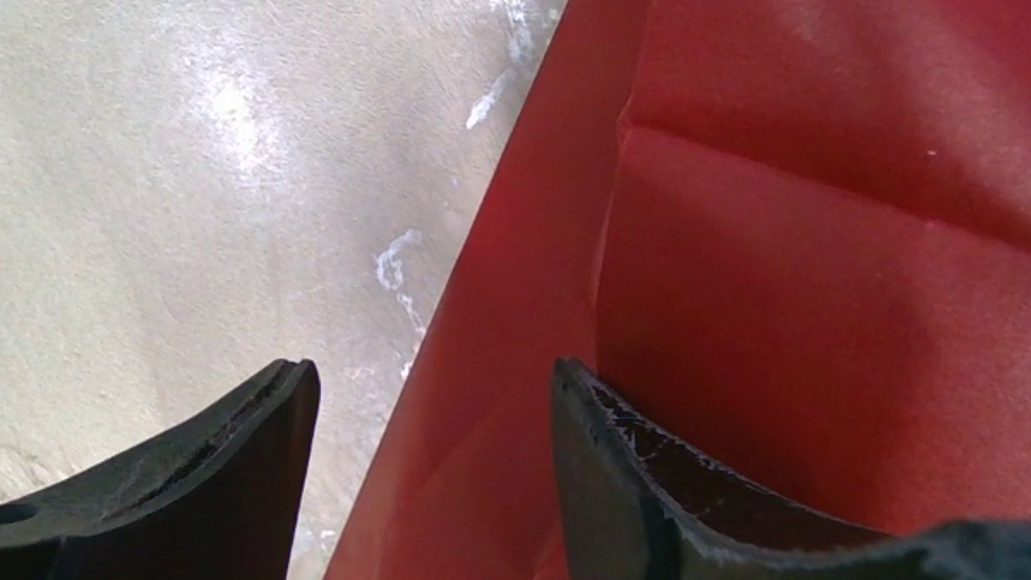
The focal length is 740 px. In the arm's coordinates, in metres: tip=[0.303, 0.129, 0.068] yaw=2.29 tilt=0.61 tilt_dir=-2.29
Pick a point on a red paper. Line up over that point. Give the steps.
Red paper: at (848, 251)
Going straight down, the gripper lands at: (448, 316)
Gap right in the picture ≈ 0.091 m
Gap up in the picture ≈ 0.020 m
Picture right, in the arm's axes = (cos(yaw), sin(yaw)) = (cos(2.29), sin(2.29)) = (-0.659, 0.752)
Picture up, in the arm's axes = (-sin(yaw), cos(yaw)) = (-0.752, -0.659)
Move = gap right × picture right + gap up × picture up = 0.091 × (-0.659, 0.752) + 0.020 × (-0.752, -0.659) = (-0.075, 0.055) m
Goal = tip + move = (0.303, 0.129) + (-0.075, 0.055) = (0.228, 0.184) m
Distance to move = √((-0.075)² + 0.055²) = 0.093 m
Lined up before moving (within 0.02 m)? 0.093 ≥ 0.02, so no
